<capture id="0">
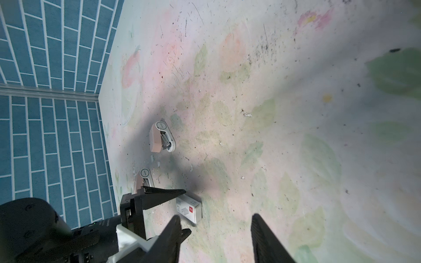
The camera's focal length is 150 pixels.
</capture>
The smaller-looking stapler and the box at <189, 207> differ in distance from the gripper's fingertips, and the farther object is the smaller-looking stapler.
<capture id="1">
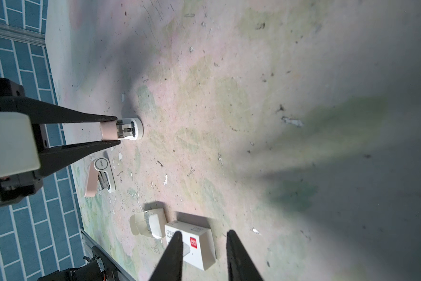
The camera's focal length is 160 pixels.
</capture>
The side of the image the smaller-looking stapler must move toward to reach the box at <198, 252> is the right.
